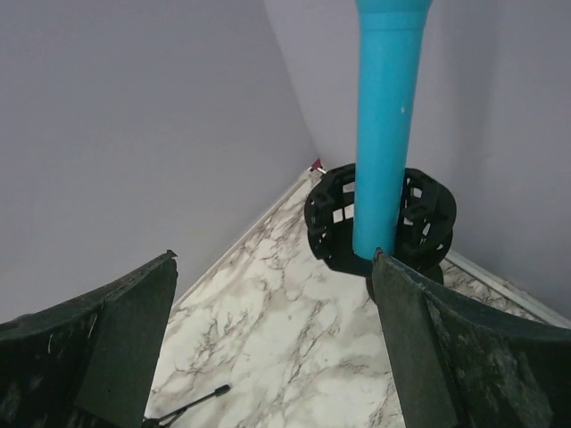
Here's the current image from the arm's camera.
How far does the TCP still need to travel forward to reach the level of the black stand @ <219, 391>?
5.1 centimeters

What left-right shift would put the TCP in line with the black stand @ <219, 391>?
Left: 9.5 centimeters

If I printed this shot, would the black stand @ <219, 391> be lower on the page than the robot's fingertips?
Yes

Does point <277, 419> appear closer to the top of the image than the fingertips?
No

